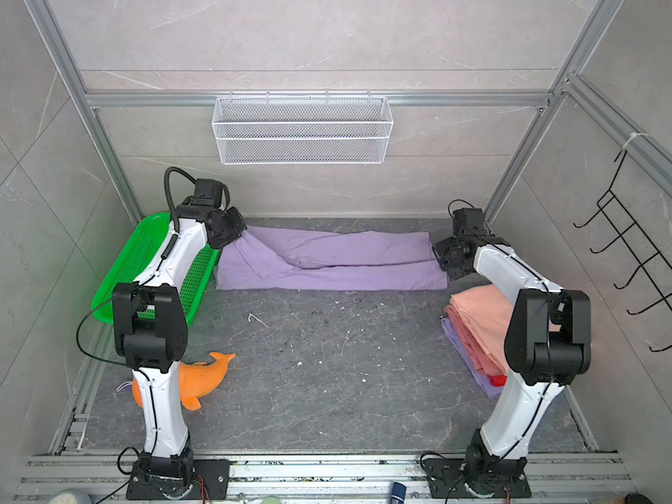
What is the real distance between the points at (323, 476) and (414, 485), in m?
0.188
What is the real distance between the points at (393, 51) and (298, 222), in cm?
56.5
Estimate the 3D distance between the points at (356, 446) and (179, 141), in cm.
90.1
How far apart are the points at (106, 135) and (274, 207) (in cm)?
53.8
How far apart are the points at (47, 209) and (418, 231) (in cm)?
102.2
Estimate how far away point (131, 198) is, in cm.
117.2
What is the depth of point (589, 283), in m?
0.861
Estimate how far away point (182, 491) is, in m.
0.706
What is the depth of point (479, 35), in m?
0.843
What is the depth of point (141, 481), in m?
0.746
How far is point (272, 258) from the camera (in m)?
1.020
